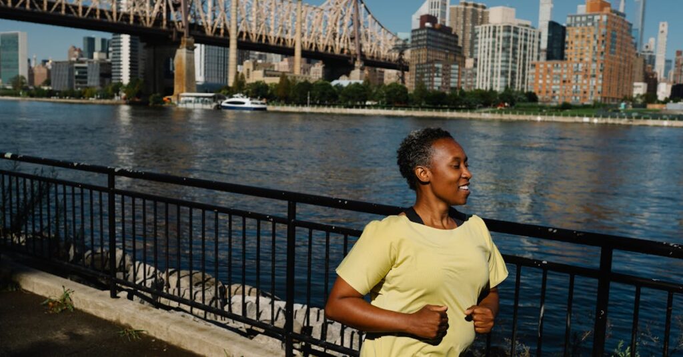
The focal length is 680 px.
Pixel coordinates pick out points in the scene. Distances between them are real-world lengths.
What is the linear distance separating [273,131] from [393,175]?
33718mm

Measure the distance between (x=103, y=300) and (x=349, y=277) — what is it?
3.39 metres

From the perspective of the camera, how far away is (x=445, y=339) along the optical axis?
8.30ft

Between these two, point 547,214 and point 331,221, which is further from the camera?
point 547,214

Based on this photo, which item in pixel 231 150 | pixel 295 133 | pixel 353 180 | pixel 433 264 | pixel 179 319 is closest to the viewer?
pixel 433 264

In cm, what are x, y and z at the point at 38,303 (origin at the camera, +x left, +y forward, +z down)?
(245, 547, 101)

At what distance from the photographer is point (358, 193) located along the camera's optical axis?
24828 mm

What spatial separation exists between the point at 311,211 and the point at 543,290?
51.3ft

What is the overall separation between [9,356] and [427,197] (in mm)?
3235

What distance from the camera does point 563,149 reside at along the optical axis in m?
52.0

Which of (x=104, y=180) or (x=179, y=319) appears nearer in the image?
(x=179, y=319)

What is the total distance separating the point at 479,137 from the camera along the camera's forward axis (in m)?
63.9

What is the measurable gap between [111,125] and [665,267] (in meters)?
59.2

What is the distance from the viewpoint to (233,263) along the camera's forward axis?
12.8 metres

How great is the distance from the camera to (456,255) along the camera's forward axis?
97.8 inches

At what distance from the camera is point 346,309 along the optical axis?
2492mm

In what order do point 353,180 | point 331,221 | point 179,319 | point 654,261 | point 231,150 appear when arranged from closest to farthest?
1. point 179,319
2. point 654,261
3. point 331,221
4. point 353,180
5. point 231,150

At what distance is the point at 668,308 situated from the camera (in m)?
3.18

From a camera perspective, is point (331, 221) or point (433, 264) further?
point (331, 221)

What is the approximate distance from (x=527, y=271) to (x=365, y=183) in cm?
1457

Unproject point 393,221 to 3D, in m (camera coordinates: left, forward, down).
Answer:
(-0.19, 2.53, 0.16)

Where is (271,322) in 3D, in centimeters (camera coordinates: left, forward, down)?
(46, 450, 96)

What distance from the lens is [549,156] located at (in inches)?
1762
